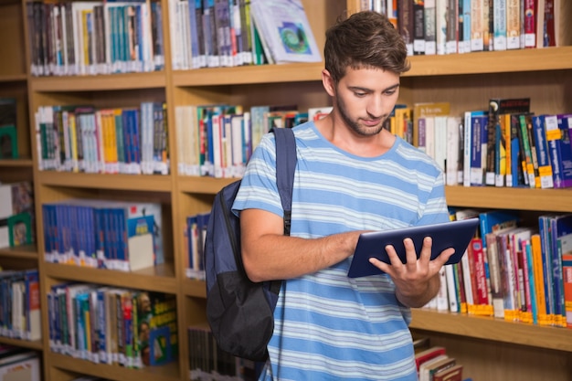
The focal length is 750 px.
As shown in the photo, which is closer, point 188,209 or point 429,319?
point 429,319

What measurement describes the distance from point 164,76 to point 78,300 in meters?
1.17

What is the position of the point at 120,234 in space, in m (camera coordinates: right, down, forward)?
(-0.73, 0.19, 3.32)

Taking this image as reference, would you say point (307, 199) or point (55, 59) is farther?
point (55, 59)

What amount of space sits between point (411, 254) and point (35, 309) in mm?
2692

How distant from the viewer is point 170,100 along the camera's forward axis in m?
3.09

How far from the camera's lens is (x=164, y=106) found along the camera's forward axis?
3141 millimetres

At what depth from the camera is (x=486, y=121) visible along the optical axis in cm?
237

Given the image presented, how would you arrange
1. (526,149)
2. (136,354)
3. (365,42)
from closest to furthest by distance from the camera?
(365,42) < (526,149) < (136,354)

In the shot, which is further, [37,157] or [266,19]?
[37,157]

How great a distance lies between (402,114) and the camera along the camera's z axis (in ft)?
8.37

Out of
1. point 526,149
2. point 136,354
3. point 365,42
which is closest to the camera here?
point 365,42

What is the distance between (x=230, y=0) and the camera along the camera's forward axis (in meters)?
2.88

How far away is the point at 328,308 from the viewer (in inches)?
68.1

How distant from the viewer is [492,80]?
2.61 metres

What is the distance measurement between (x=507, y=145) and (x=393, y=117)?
16.1 inches

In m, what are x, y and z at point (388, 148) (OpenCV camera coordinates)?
(0.25, -0.10, 1.80)

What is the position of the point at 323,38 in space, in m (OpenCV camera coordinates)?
(0.15, -0.61, 3.02)

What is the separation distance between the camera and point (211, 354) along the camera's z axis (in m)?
3.03

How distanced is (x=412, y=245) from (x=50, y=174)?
8.00 feet

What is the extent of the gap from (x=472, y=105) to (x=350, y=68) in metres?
1.11

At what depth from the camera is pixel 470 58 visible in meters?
2.34

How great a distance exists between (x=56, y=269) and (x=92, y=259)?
25 cm
